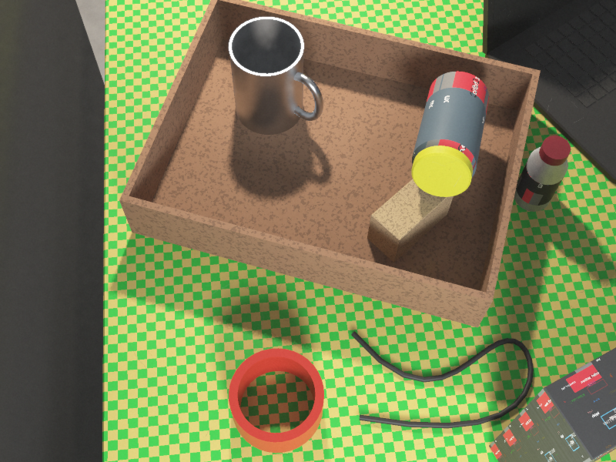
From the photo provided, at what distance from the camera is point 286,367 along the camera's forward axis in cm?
85.0

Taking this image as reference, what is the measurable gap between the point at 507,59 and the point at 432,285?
0.36 m

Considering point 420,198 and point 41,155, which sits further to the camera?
point 41,155

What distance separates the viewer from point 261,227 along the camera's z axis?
937 mm

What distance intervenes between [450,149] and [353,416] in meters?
0.29

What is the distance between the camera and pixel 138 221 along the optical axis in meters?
0.90

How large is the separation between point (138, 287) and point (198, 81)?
0.27 m

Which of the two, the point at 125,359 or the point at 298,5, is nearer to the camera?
the point at 125,359

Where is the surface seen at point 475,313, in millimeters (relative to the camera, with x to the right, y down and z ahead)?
(175, 86, 859)

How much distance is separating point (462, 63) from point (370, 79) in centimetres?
12.2

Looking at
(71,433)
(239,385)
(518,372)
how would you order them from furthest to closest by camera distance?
(71,433) → (518,372) → (239,385)

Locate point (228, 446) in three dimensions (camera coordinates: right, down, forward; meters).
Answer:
(-0.080, 0.217, 0.829)

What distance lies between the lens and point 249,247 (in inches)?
34.58

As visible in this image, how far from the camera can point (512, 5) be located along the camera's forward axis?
1013 mm

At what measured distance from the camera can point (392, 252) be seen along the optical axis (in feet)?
2.96

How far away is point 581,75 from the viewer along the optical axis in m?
1.03

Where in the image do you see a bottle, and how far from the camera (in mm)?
(543,174), 888 mm

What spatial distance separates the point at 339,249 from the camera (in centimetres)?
92.6
